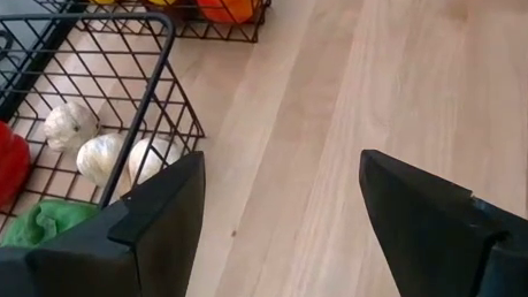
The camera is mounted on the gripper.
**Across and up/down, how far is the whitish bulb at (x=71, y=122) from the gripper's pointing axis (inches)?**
Left: 6.9 inches and down: 3.0 inches

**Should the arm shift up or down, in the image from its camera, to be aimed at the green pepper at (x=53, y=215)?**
Down

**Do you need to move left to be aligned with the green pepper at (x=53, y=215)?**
Yep

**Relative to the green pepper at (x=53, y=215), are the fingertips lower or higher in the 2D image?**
Higher

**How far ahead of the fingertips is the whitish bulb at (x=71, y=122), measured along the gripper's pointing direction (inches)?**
8.9 inches

